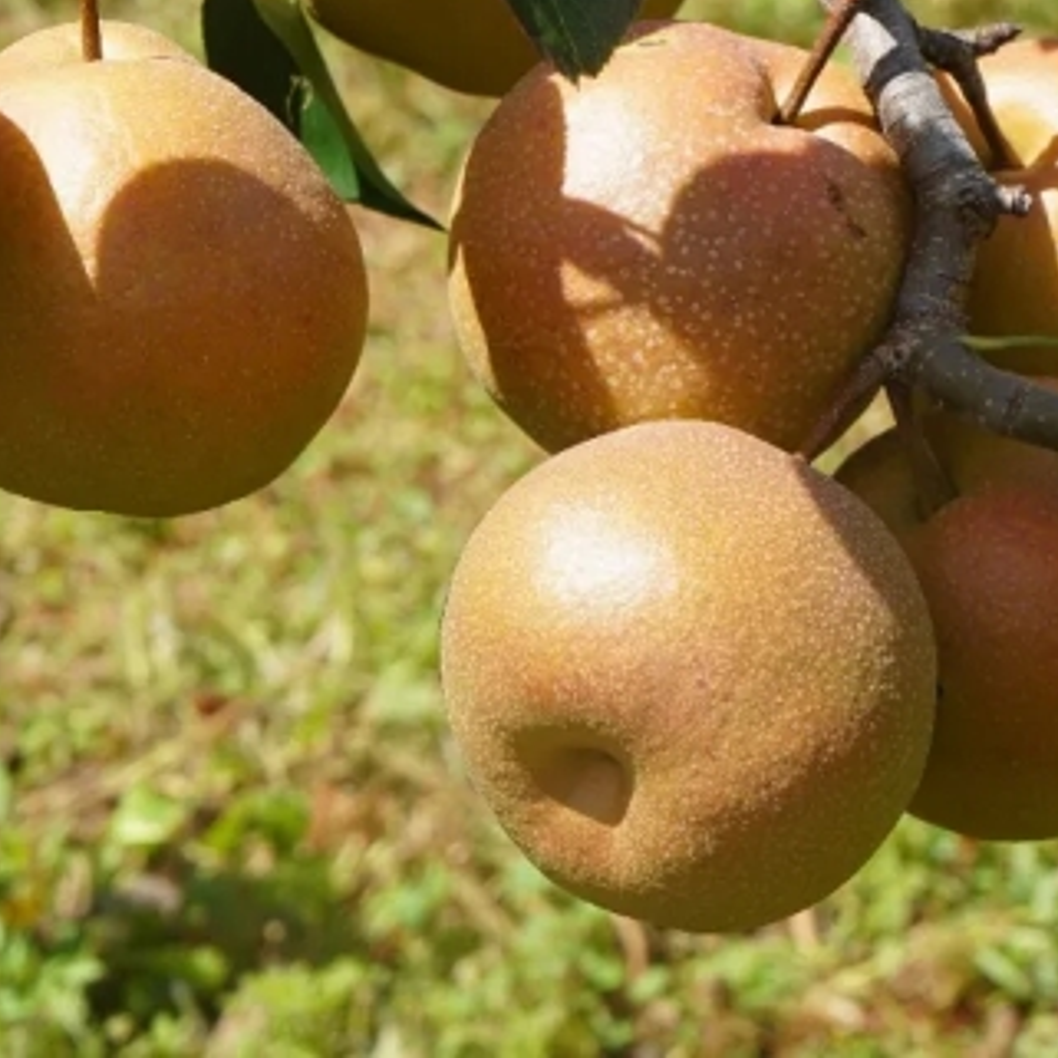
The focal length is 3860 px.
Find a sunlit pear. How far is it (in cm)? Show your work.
Location: (687, 674)
Endpoints: (548, 463), (832, 891)
Apparent size = sqrt((832 - 548)**2 + (891 - 463)**2) = 514 px
Real size ~ 8.5 cm
Distance from the camera = focal length * real size / apparent size = 3860 * 8.5 / 514 = 63.8 cm
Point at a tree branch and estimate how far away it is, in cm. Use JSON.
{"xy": [878, 24], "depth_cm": 67.1}
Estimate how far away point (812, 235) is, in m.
0.677
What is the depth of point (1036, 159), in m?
0.717
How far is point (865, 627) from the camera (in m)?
0.631
